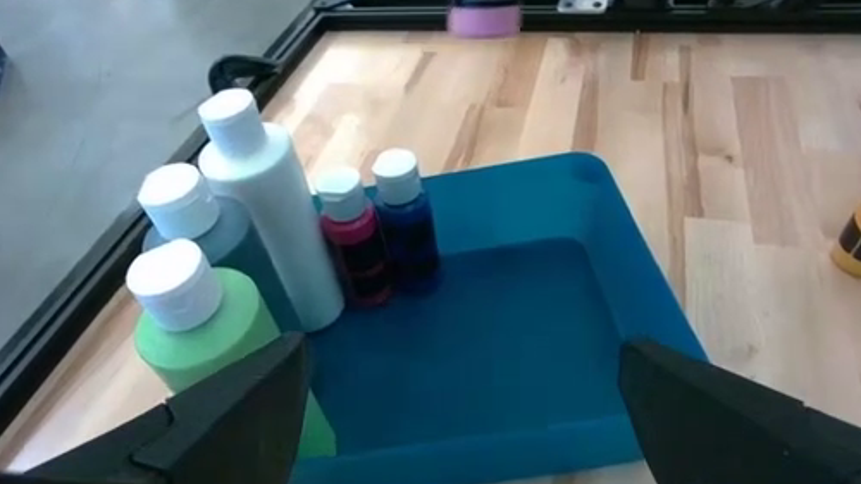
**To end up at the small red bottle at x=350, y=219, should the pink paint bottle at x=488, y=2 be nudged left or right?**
left

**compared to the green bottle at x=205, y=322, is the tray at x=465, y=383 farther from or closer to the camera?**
farther

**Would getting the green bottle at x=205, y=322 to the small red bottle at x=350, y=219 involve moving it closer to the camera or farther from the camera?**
farther

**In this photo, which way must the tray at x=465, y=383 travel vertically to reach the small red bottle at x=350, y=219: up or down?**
up

